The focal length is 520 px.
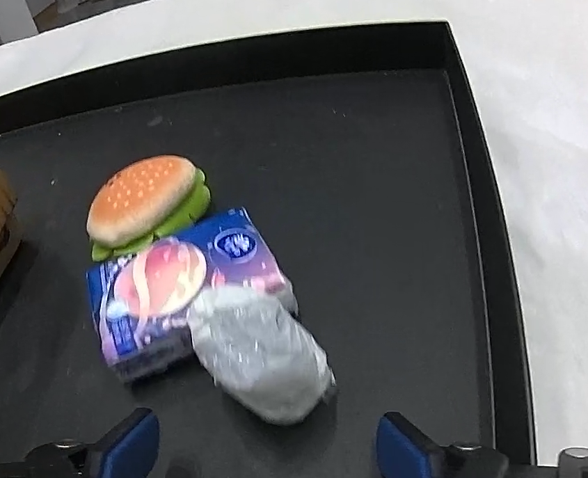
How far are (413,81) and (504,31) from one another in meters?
0.138

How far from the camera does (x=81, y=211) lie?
0.272m

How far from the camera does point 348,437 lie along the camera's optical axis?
0.515 ft

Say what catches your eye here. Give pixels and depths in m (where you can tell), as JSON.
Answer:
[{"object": "grey-white wad", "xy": [264, 358], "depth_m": 0.141}, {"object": "purple packet", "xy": [177, 296]}, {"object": "burger plush", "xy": [146, 205], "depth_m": 0.211}, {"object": "black tray", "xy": [477, 129], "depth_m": 0.217}]

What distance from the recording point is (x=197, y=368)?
185 mm

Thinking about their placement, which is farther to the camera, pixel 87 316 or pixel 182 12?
pixel 182 12

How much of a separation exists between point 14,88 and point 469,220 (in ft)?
1.657

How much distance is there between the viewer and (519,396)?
0.428 ft

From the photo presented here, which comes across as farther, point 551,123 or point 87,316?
point 551,123

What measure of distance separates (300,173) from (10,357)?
6.45 inches

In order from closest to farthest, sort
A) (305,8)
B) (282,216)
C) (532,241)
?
(532,241)
(282,216)
(305,8)

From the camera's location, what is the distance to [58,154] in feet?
1.083

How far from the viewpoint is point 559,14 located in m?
0.383

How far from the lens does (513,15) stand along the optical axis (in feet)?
1.296

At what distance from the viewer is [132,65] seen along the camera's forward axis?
33.9 cm

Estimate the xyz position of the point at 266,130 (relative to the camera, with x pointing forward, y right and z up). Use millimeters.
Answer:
(291, -15, 62)

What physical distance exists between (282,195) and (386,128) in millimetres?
73

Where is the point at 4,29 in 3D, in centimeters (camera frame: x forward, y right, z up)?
(157.1, -103.3, 79.7)
